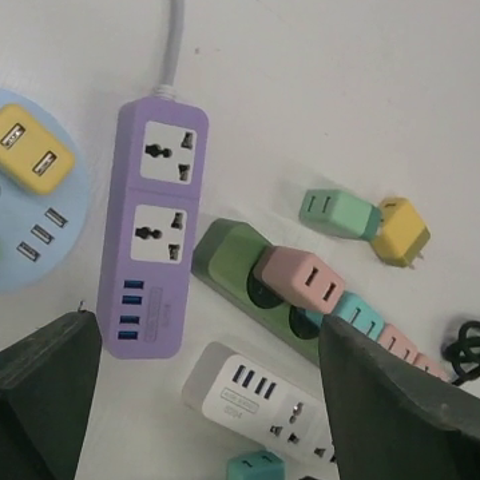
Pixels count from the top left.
If the photo were rotated 180 degrees, would the teal plug seen at (337, 213) be to the left or right of the white USB socket block seen at (238, 393)?
Answer:
Left.
Suppose a haze effect is added that grows stronger toward the bottom of the picture; which of the yellow plug seen at (12, 139) or the teal plug seen at (337, 213) looks hazier?
Answer:
The teal plug.
Turn the picture a quarter turn clockwise: would the white USB socket block seen at (238, 393) be above or below the teal plug seen at (337, 213)?
Answer:
Above.
Would the lens need a longer focus distance for the yellow plug seen at (12, 139) than for the white USB socket block seen at (238, 393)?
Answer:
No.
Does a band rising from the image's bottom edge touch the yellow plug seen at (12, 139) before it touches the teal plug seen at (337, 213)?
Answer:
No.
Would a student be correct in claiming the camera is closer to the yellow plug seen at (12, 139) than to the white USB socket block seen at (238, 393)?
Answer:
Yes.
